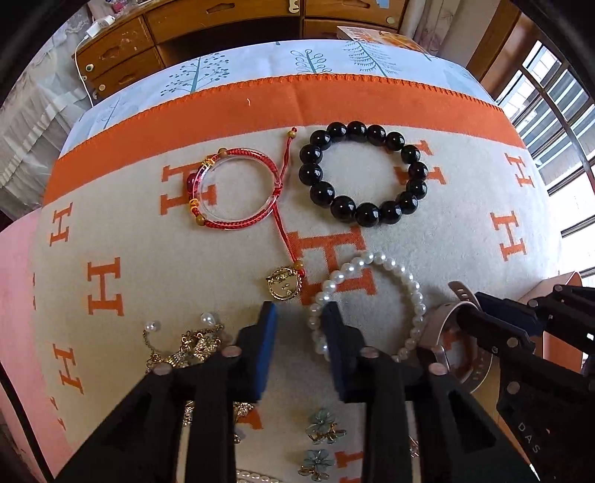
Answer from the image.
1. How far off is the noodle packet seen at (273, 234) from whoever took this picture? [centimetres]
I don't see a noodle packet.
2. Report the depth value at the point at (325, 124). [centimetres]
about 16.0 centimeters
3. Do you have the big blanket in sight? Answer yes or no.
yes
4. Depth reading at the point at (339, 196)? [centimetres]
about 13.4 centimeters
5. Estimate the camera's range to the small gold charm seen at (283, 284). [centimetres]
about 13.0 centimeters
